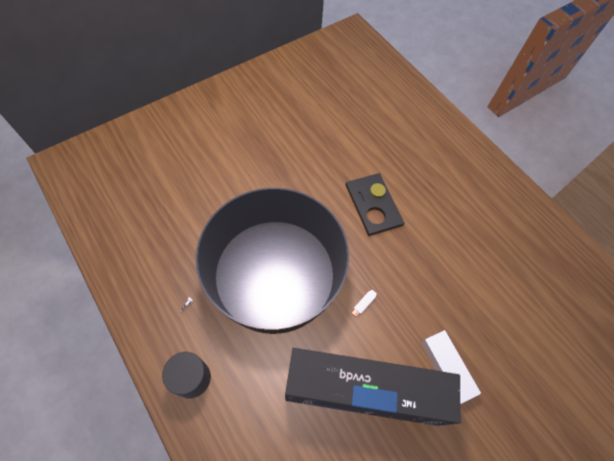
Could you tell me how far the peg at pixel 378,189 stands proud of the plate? Around 0.007 metres
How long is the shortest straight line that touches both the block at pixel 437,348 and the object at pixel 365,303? Around 0.083 metres
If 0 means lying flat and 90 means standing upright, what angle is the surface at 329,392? Around 0°
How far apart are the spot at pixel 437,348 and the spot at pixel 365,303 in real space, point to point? Around 0.109 metres
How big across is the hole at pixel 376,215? Around 0.029 metres
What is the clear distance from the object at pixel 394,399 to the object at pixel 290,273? Around 0.024 metres
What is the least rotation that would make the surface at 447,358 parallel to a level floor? Around 0°
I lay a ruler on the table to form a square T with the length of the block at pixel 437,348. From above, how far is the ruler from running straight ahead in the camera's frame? Around 66°
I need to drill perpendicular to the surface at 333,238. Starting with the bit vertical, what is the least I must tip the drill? Around 81°
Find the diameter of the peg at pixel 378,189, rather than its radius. Around 0.023 metres
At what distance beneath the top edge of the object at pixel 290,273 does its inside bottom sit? Around 0.075 metres
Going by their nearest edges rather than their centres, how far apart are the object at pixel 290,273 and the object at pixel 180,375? Around 0.056 metres
